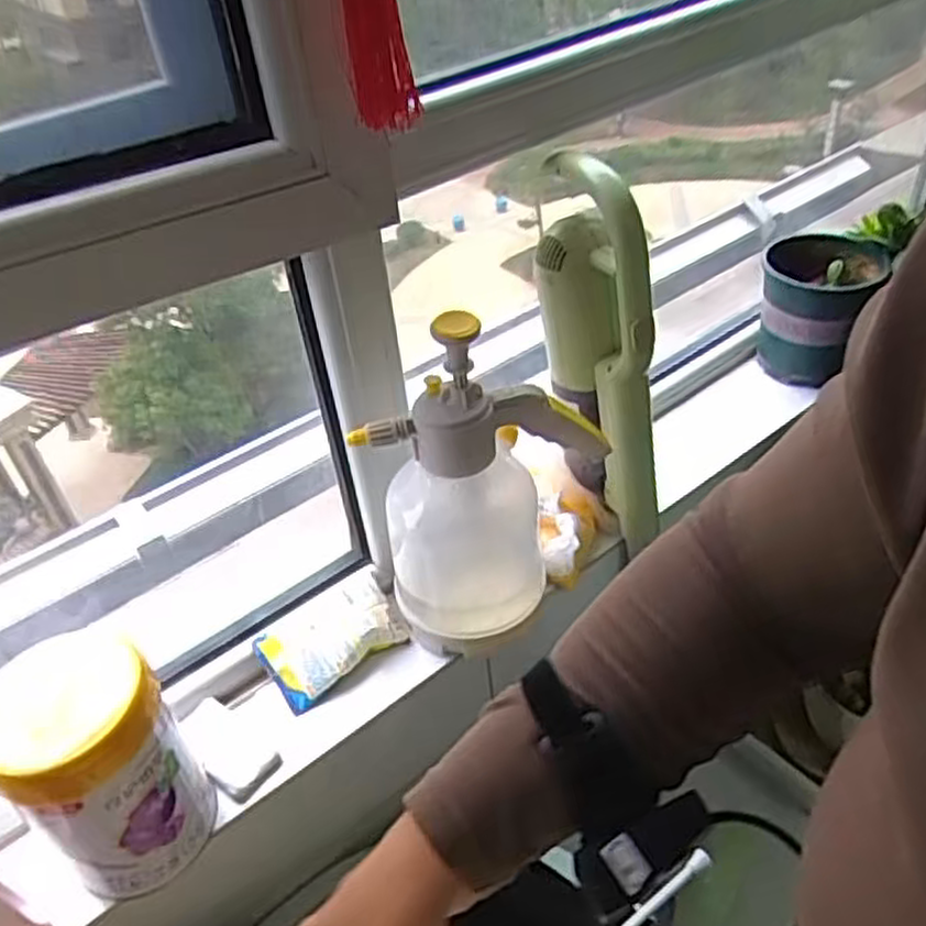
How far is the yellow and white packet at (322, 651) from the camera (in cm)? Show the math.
Opposite edges: (273, 681), (394, 602)
Actual span ≈ 14.8 cm
Apparent span = √((394 - 273)² + (681 - 602)²) = 145 px
Focal length ≈ 830 px
Distance from the camera = focal length × actual span / apparent span = 830 × 14.8 / 145 = 84.7 cm
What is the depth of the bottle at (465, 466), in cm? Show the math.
Opposite edges: (578, 411), (414, 634)
Actual span ≈ 25.7 cm
Apparent span = √((578 - 414)² + (634 - 411)²) = 277 px
Distance from the camera = focal length × actual span / apparent span = 830 × 25.7 / 277 = 77.0 cm
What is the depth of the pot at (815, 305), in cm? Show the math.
Opposite edges: (816, 232), (816, 388)
Actual span ≈ 20.4 cm
Apparent span = 388 - 232 = 156 px
Distance from the camera = focal length × actual span / apparent span = 830 × 20.4 / 156 = 108.5 cm
